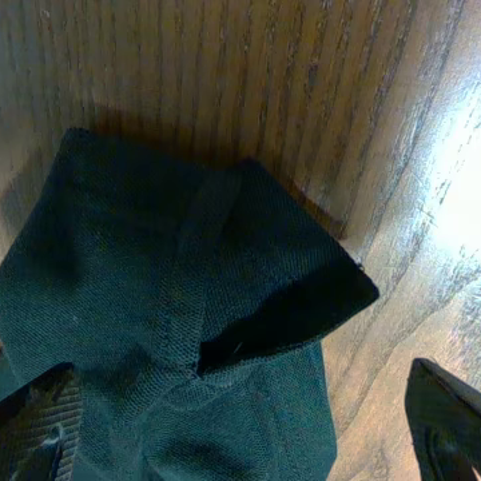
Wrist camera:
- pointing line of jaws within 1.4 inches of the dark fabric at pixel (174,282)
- yes
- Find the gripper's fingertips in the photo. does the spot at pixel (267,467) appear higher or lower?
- Lower.
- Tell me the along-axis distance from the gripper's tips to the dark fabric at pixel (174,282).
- Approximately 1.8 centimeters.
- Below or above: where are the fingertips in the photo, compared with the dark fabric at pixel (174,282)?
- Below.
